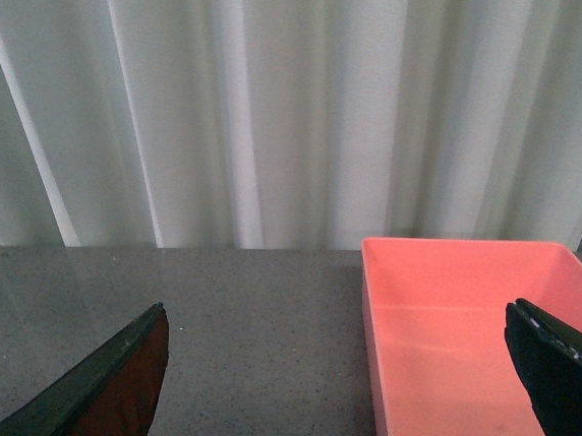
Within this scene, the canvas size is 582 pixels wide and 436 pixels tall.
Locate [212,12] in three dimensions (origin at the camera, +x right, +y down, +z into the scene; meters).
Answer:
(-0.101, -0.264, 0.520)

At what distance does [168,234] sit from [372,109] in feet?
1.221

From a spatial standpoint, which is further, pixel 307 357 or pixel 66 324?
pixel 66 324

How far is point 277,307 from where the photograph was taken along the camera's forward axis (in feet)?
1.741

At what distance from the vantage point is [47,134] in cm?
57.9

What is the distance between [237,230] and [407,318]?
0.304 metres

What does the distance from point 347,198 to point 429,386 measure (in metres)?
0.292

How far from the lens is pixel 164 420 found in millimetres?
392

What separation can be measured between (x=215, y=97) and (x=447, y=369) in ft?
1.510

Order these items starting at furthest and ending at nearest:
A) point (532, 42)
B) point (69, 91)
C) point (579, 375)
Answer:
point (69, 91) → point (532, 42) → point (579, 375)

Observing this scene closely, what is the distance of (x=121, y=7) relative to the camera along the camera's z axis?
48.6cm

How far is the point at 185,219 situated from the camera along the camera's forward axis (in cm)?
66.2

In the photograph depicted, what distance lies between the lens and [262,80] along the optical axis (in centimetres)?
53.1

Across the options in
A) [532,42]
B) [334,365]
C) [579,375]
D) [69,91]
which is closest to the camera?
[579,375]

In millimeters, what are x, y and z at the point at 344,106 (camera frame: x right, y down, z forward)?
(72, -151, 548)

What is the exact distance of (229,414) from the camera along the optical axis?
15.57 inches

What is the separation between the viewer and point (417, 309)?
1.683ft

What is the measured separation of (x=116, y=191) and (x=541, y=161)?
0.664 meters

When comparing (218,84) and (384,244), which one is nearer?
(384,244)

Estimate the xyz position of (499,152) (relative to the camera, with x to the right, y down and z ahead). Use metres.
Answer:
(0.290, -0.091, 0.559)

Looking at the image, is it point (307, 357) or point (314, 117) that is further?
point (314, 117)

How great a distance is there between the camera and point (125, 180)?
0.657m

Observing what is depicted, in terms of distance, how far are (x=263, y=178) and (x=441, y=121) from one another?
26.8 cm
